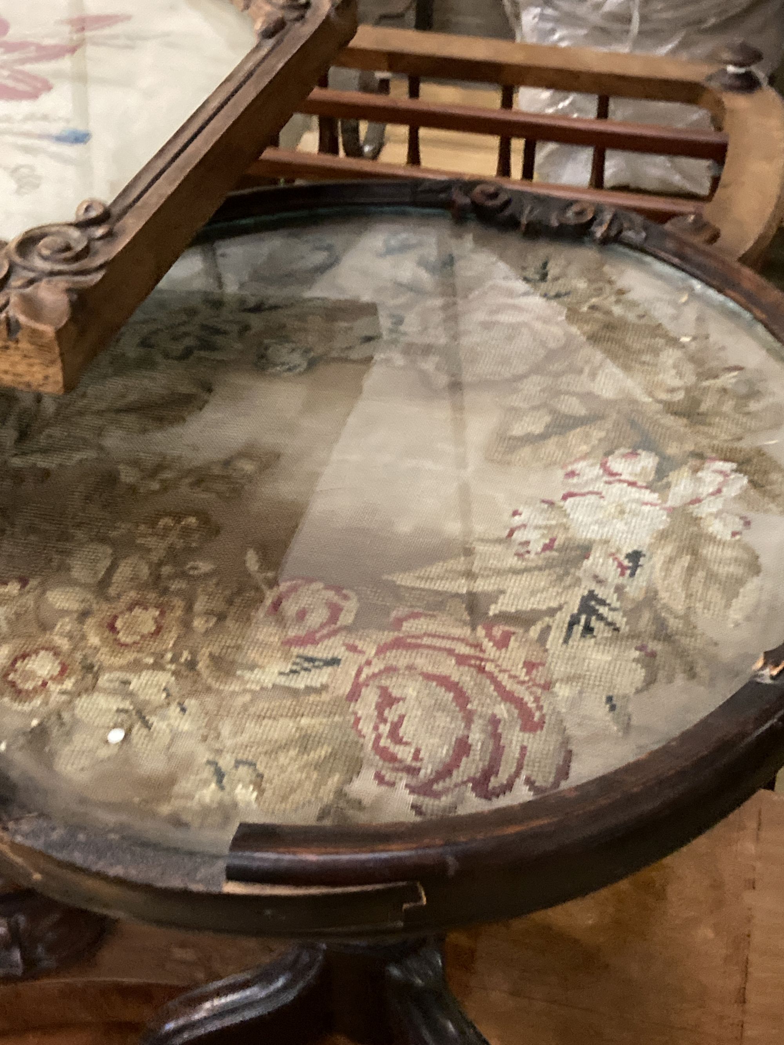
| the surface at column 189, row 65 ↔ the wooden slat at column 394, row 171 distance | 52.2 centimeters |
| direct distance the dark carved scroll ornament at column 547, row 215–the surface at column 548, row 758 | 51.3 centimeters |
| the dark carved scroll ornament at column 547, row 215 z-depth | 120.0 centimeters |
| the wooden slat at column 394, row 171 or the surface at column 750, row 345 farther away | the wooden slat at column 394, row 171 |
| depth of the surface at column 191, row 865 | 81.3 centimeters |
